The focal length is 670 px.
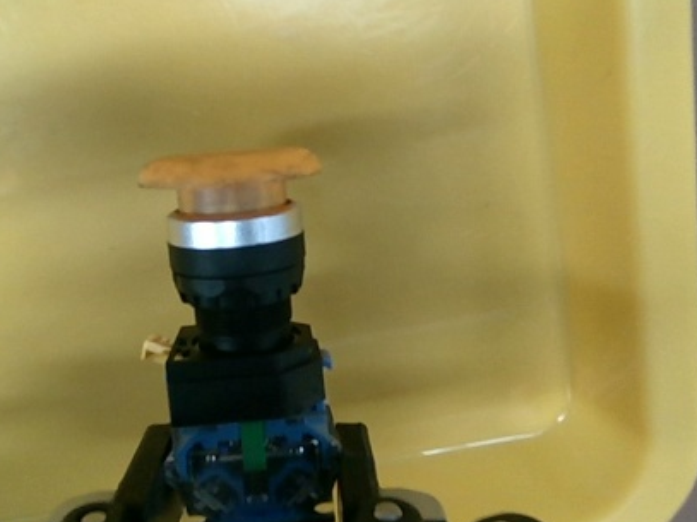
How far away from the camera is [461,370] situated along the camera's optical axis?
201 mm

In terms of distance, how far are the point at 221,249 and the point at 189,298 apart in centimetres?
1.4

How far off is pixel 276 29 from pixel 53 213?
0.255ft

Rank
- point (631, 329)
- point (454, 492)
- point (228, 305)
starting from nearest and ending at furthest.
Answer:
1. point (228, 305)
2. point (631, 329)
3. point (454, 492)

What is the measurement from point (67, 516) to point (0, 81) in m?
0.109

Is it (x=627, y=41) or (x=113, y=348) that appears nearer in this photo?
(x=627, y=41)

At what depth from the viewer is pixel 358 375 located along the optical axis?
7.83 inches

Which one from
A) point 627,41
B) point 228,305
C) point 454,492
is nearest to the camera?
point 228,305

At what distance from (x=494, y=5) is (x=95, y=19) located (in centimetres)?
10.0

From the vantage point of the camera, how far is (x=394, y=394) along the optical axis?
202 mm

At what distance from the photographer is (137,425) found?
200 mm

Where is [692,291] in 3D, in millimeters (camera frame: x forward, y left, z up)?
(174, -87, -8)

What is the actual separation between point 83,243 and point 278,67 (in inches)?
2.84

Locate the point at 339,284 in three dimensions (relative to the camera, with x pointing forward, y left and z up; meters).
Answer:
(0.188, 0.003, -0.007)

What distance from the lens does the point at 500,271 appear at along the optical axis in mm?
191

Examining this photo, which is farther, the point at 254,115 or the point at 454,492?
the point at 454,492

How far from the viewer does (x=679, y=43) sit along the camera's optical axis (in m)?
0.153

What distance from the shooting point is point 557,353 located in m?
0.201

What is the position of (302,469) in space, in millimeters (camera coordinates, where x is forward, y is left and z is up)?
(130, 9, -40)

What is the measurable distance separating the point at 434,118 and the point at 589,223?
4.9 centimetres

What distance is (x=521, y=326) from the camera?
0.649 feet

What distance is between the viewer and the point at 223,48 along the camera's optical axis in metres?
0.163

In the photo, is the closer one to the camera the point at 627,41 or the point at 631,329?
the point at 627,41
